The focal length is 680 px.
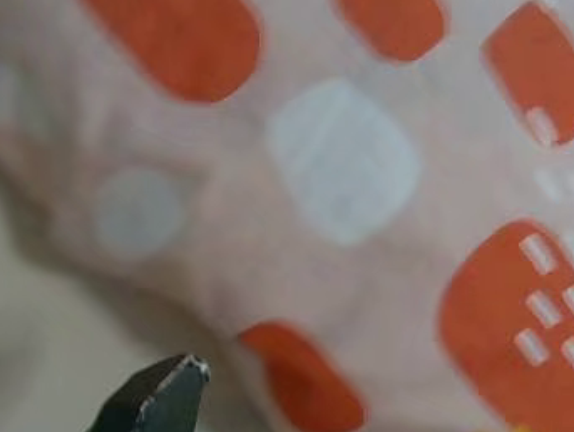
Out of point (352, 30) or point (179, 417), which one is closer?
point (179, 417)

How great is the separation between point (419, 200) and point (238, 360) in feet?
0.307

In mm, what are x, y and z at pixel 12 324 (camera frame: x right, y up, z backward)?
(-124, -50, -321)

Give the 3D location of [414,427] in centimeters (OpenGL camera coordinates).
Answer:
(4.8, -7.9, -24.8)

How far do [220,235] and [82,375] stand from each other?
0.126 metres

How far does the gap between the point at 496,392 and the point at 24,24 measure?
213mm

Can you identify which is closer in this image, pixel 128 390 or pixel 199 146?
pixel 128 390

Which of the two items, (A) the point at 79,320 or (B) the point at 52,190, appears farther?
(A) the point at 79,320

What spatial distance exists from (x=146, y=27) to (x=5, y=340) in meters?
0.164

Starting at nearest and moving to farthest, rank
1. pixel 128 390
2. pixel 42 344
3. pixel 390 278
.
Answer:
pixel 128 390 < pixel 390 278 < pixel 42 344

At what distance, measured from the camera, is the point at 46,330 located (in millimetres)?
325

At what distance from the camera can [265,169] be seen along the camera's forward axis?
24.2cm

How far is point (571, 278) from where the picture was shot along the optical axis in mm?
250

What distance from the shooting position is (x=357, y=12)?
0.809 feet

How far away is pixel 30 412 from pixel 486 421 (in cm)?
20.4

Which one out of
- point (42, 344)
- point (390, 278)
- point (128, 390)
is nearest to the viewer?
point (128, 390)

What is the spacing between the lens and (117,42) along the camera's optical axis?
0.243 m

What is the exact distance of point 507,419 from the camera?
245 mm

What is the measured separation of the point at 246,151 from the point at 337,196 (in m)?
0.035

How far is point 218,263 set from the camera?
9.83 inches

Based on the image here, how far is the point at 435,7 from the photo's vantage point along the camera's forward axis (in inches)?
9.97

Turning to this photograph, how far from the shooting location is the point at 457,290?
24.2 centimetres

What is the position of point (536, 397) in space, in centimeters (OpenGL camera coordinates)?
(9.3, -6.8, -24.5)
